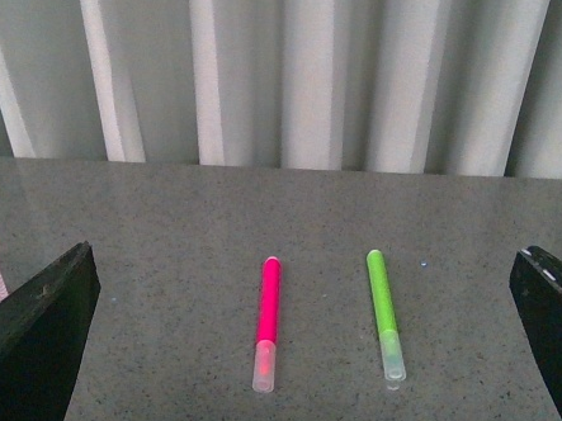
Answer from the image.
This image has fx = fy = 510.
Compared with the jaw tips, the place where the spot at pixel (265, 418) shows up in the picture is lower.
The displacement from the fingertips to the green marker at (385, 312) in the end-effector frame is 10.1 centimetres to the right, 26.1 centimetres down and 22.0 centimetres forward.
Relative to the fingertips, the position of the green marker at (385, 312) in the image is lower.
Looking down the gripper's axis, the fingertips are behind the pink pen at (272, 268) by 27.5 centimetres.
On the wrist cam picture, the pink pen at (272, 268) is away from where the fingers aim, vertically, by 26.4 centimetres down.
